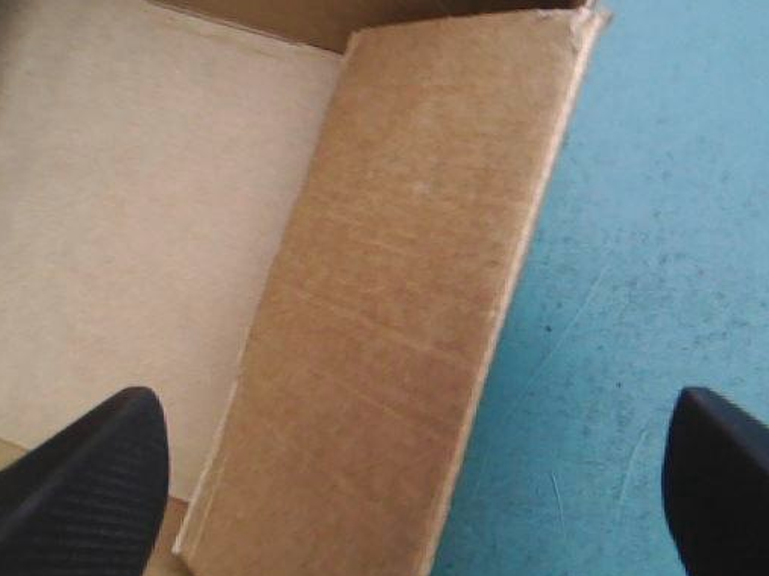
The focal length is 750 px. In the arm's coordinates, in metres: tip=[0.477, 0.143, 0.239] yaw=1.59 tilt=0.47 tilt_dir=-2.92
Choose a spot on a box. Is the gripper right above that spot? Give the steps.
Box: pixel (240, 150)
Going straight down, the gripper lands at: (448, 374)
Offset right in the picture ≈ -0.080 m
Offset up in the picture ≈ 0.083 m
Picture right, in the arm's axes = (cos(yaw), sin(yaw)) = (cos(1.59), sin(1.59)) = (-0.019, 1.000)
Picture up, in the arm's axes = (-sin(yaw), cos(yaw)) = (-1.000, -0.019)
Move = offset right × picture right + offset up × picture up = -0.080 × (-0.019, 1.000) + 0.083 × (-1.000, -0.019) = (-0.081, -0.082) m
New position = tip + move = (0.477, 0.143) + (-0.081, -0.082) = (0.396, 0.061) m
Length of the move = √((-0.081)² + (-0.082)²) = 0.115 m
Lined up (within 0.02 m)? 0.115 ≥ 0.02, so no
